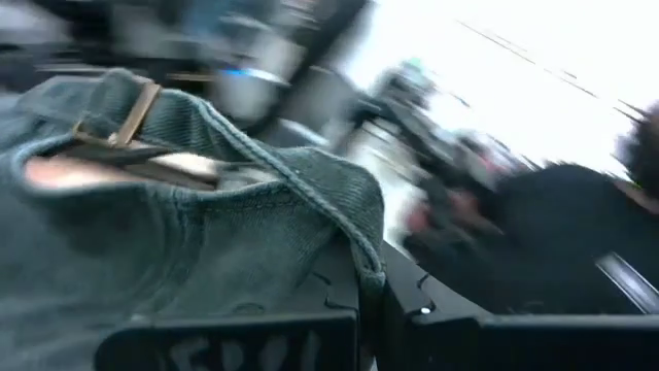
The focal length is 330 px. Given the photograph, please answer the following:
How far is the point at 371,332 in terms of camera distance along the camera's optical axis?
8.4 cm

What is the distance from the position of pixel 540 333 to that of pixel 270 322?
30 mm

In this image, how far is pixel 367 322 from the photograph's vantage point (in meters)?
0.082

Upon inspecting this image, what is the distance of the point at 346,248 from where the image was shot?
89mm

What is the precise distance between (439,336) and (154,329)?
0.038m

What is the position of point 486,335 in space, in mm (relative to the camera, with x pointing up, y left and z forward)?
(-16, -17, 37)

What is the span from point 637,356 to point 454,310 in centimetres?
2.6

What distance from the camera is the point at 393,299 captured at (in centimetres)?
6.8

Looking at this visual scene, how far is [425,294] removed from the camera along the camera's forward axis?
66mm

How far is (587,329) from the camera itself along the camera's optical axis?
0.036 m

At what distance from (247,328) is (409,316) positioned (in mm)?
35

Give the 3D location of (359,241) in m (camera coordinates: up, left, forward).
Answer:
(-0.014, -0.007, 0.086)

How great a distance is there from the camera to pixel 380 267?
80mm

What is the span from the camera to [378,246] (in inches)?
3.63

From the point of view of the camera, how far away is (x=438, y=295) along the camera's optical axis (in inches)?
2.59

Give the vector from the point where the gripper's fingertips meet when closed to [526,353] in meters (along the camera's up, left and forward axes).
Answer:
(0.000, -0.012, -0.072)

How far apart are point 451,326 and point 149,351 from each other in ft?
0.123

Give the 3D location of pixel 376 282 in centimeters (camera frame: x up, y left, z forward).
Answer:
(-2.2, -1.0, 7.9)

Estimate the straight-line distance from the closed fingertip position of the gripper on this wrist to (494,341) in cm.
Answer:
7.3
